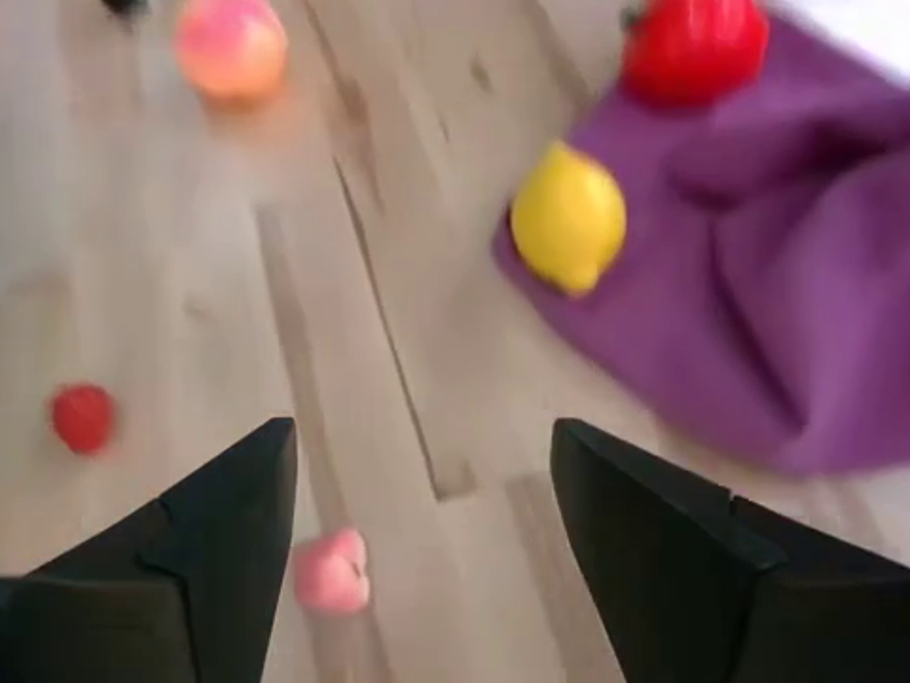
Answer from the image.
Determine which object is narrower in real life: the red toy raspberry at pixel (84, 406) or the yellow lemon.
(A) the red toy raspberry
(B) the yellow lemon
Answer: A
To bring the red toy raspberry to the yellow lemon, is the motion to the right or to the left in the image?
(A) left
(B) right
Answer: B
To reach the red toy raspberry, which vertical direction in the picture must the yellow lemon travel?
(A) down
(B) up
Answer: A
